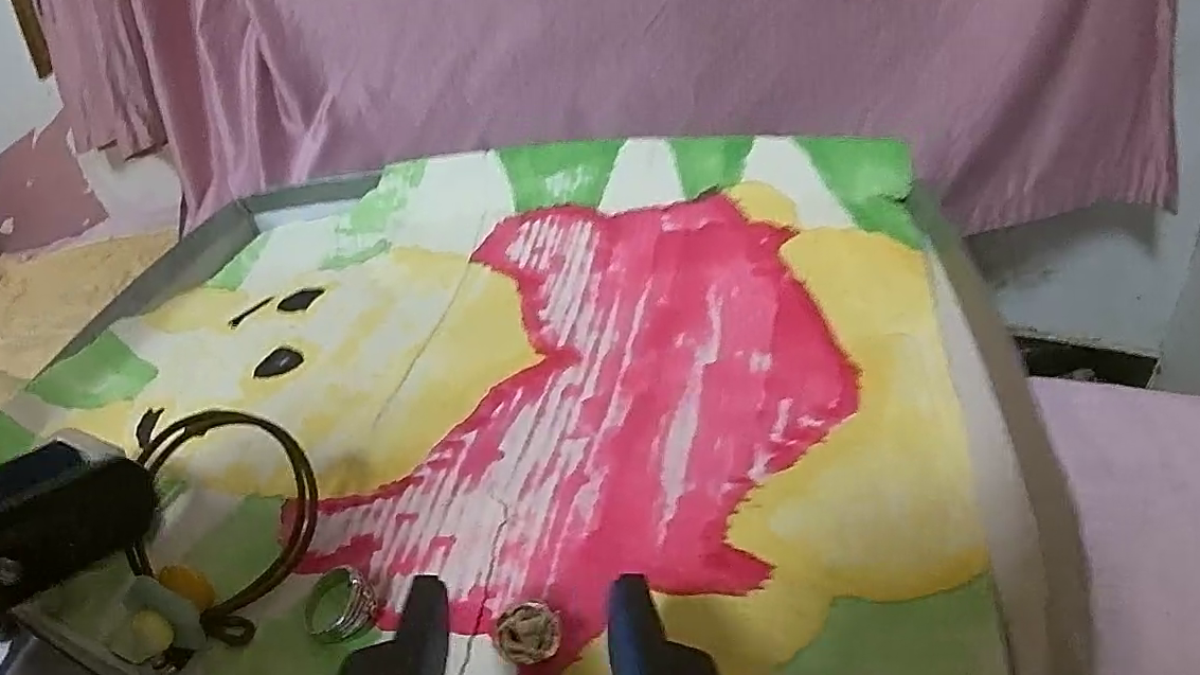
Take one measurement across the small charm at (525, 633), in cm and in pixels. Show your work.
Physical size ≈ 1.5 cm
Edge pixels: (494, 633), (559, 633)
Apparent size = 559 − 494 = 65 px
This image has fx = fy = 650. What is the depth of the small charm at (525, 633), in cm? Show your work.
Distance from the camera = focal length × physical size ÷ apparent size = 650 × 1.5 ÷ 65 = 15.0 cm
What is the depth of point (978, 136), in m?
0.628
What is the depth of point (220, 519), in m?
0.189
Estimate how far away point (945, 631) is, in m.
0.117
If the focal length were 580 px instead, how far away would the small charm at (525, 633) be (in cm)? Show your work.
Distance from the camera = focal length × physical size ÷ apparent size = 580 × 1.5 ÷ 65 = 13.4 cm
